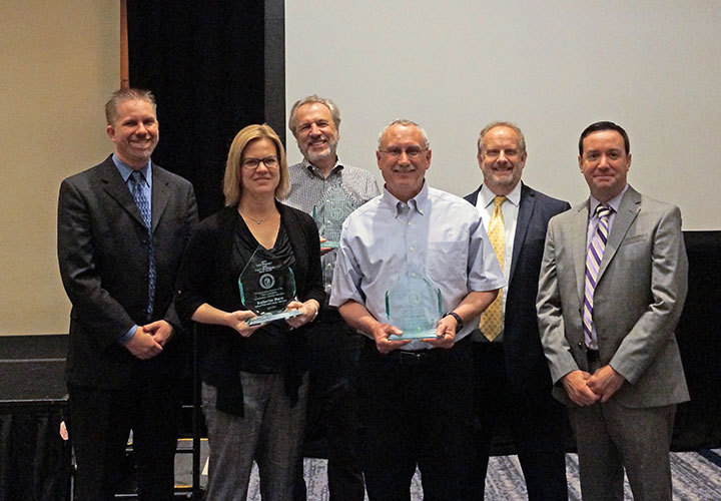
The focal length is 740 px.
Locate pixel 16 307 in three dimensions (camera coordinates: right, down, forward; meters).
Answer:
(-2.31, 0.38, 5.01)

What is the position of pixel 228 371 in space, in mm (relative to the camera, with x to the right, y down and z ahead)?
(-404, 370, 2285)

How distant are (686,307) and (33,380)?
131 inches

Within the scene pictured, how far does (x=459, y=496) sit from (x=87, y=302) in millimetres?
1354

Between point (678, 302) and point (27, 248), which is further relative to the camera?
point (27, 248)

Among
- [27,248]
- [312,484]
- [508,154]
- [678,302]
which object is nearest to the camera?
[678,302]

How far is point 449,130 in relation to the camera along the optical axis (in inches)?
151

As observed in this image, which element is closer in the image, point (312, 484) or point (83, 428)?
point (83, 428)

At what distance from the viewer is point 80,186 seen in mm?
2480

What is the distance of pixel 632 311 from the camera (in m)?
2.38

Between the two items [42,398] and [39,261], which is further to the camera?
[39,261]

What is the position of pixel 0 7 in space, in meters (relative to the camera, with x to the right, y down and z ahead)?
(-2.33, -1.57, 4.81)

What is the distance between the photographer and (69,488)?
9.23 ft

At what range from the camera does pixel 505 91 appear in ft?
12.6

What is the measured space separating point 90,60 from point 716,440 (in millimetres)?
4461

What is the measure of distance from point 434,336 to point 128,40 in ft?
9.42

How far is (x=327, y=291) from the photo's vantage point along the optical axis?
2.74 meters

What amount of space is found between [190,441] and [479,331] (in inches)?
81.0

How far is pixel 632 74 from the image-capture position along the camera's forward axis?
3865mm

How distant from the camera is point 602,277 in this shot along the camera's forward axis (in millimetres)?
2410

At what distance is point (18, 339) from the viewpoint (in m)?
4.73

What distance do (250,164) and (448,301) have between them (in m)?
0.76

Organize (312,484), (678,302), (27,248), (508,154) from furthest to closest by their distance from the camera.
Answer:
1. (27,248)
2. (312,484)
3. (508,154)
4. (678,302)
